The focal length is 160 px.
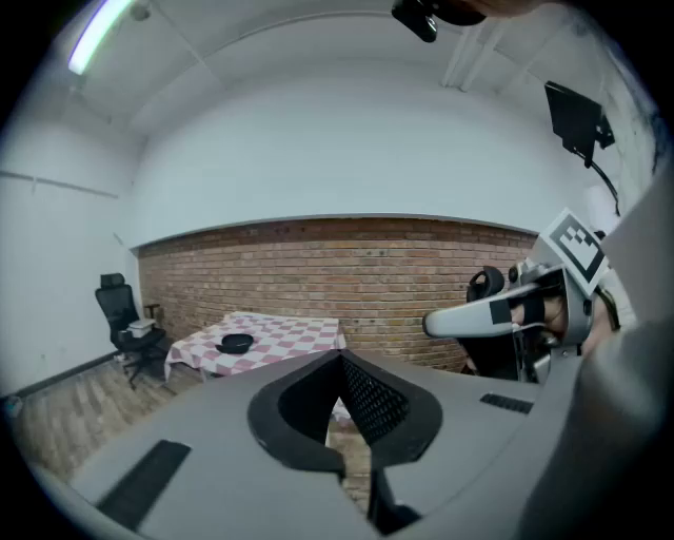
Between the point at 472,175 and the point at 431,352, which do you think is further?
the point at 431,352

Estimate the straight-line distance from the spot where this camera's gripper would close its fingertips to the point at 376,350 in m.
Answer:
1.112

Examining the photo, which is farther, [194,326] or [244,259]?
[194,326]

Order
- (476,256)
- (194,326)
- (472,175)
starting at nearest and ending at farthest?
(472,175) → (476,256) → (194,326)

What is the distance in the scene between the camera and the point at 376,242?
102.0 centimetres

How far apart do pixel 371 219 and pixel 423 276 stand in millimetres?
522

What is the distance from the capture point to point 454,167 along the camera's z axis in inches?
31.58

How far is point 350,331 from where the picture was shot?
3.497 ft

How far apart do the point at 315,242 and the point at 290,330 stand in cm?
58.6

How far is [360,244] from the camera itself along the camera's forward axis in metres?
1.031

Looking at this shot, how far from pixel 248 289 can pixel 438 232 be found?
145.1cm

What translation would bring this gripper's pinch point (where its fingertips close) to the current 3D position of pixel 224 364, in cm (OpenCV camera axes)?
(-45.2, 31.5, 38.9)

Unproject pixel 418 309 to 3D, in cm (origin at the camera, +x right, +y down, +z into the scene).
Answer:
(55.7, 26.5, 101.2)

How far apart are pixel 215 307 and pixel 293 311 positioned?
0.755 meters

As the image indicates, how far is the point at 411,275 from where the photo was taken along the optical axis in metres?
1.008

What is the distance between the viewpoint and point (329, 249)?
1.053 metres

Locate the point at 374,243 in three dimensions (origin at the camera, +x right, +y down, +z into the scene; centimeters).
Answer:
(24.2, -18.3, 102.2)

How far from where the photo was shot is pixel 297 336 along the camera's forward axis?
2.594 ft

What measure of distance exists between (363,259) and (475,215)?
805 mm

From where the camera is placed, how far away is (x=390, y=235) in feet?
3.310

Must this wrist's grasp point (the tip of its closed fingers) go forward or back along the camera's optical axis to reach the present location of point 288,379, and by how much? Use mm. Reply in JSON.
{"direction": "back", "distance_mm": 41}

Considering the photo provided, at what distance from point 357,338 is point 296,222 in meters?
0.917

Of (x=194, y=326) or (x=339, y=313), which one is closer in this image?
(x=339, y=313)

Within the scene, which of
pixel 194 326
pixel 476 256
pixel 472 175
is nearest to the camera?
pixel 472 175

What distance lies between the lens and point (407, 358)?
3.412 ft

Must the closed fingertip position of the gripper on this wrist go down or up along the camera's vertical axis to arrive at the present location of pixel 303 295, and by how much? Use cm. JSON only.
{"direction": "down", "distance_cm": 11.9}

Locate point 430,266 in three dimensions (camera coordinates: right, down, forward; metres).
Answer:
(0.628, -0.032, 0.991)
